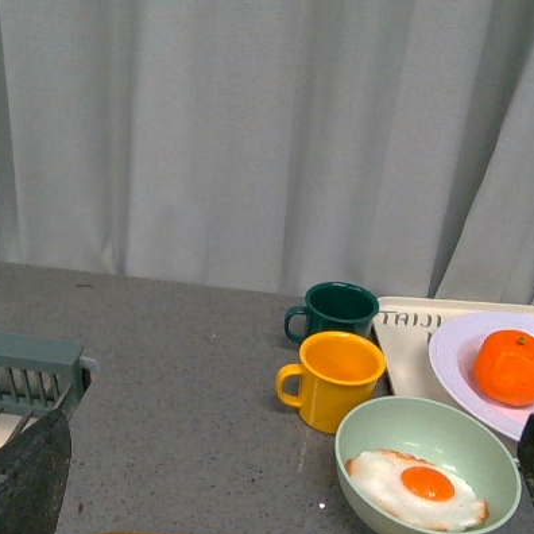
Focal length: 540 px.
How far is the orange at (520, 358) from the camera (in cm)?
53.3
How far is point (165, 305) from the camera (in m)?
0.667
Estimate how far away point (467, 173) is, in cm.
60.5
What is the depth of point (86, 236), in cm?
69.5
